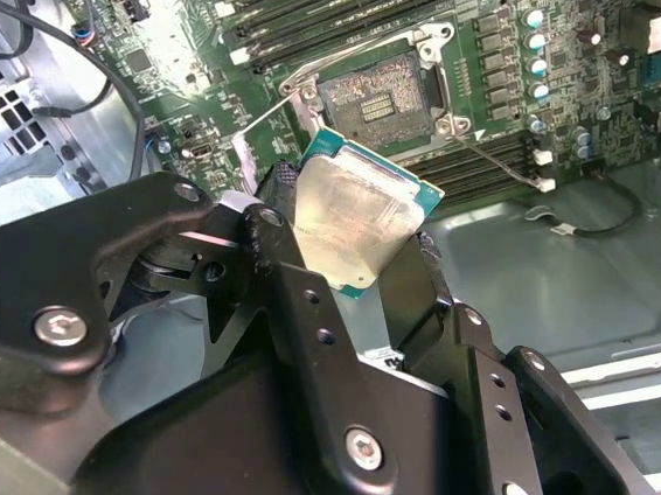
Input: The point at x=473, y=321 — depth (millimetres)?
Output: That's 119 millimetres.
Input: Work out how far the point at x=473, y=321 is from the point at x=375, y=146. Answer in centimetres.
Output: Looks like 19.0 centimetres.
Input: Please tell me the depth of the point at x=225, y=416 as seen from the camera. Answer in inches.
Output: It's about 2.5 inches away.
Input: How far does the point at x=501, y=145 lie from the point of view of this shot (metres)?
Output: Its depth is about 0.292 metres.
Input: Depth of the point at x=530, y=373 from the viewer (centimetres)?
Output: 10.7 centimetres, roughly.
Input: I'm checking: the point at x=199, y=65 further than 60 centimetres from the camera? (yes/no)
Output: No
